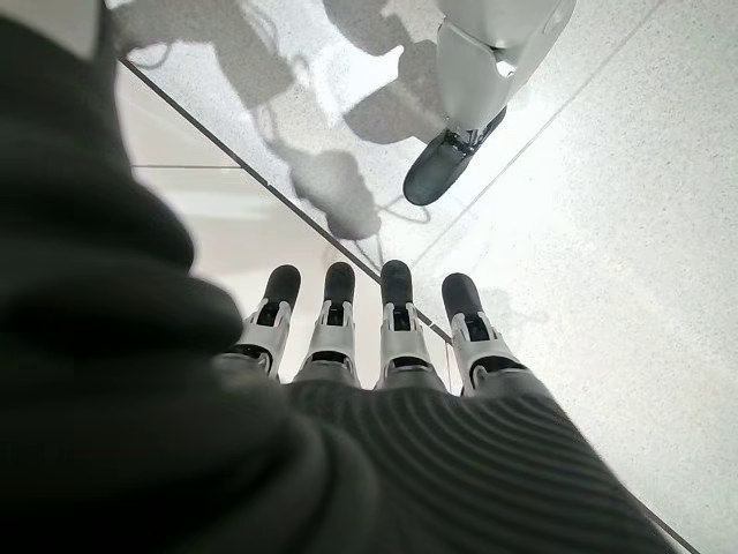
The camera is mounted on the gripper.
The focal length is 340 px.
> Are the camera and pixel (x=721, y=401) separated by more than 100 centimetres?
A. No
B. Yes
A.
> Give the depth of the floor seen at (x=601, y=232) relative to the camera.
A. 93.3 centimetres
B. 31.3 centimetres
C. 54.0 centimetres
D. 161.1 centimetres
C.
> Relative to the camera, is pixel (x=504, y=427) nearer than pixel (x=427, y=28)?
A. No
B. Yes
B.
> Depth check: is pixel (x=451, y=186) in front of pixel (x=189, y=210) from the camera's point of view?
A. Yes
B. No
B.
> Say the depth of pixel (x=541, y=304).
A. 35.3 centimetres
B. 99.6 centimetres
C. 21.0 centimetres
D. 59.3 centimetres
D.
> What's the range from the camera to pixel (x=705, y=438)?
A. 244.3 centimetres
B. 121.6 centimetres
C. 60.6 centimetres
C.
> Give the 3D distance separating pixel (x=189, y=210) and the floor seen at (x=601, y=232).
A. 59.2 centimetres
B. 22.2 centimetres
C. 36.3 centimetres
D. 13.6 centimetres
A.
